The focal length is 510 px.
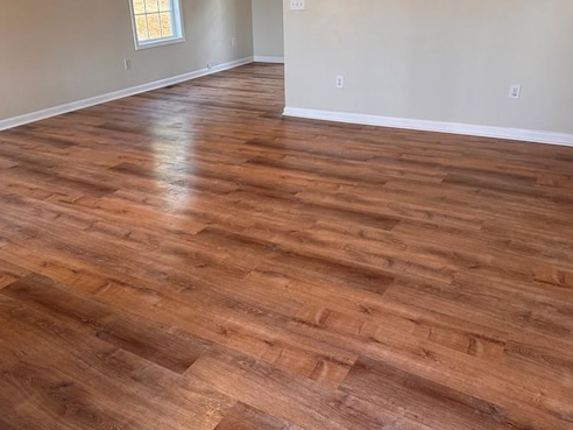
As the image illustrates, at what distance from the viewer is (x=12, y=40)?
197 inches

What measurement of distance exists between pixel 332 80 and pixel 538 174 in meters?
2.12

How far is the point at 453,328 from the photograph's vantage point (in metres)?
2.11

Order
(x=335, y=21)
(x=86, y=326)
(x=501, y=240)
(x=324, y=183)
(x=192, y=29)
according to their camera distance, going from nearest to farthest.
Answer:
1. (x=86, y=326)
2. (x=501, y=240)
3. (x=324, y=183)
4. (x=335, y=21)
5. (x=192, y=29)

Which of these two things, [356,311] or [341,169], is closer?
[356,311]

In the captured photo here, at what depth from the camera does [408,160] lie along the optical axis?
4.00 m

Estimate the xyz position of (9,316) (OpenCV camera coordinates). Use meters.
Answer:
(-1.20, 0.44, 2.20)

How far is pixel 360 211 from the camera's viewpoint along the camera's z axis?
3142mm

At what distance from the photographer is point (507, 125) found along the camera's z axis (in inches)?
173

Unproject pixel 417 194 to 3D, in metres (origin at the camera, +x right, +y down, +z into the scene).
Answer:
(0.85, -0.14, 3.38)

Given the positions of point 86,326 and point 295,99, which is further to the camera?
point 295,99

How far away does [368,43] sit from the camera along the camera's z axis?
183 inches

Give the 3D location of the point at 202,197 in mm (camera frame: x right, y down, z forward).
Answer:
(-557, -116, 3368)

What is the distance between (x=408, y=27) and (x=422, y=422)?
12.0ft

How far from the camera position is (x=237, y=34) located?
823 cm

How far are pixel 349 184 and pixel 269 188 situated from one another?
1.81 feet

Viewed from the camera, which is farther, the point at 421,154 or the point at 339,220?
the point at 421,154

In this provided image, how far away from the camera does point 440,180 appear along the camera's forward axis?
11.8ft

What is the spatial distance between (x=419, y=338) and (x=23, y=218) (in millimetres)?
2435

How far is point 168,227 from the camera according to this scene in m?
2.96

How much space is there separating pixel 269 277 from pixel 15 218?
5.74 ft

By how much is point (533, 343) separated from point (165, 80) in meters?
6.10

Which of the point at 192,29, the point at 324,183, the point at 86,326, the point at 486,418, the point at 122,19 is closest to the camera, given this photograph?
the point at 486,418
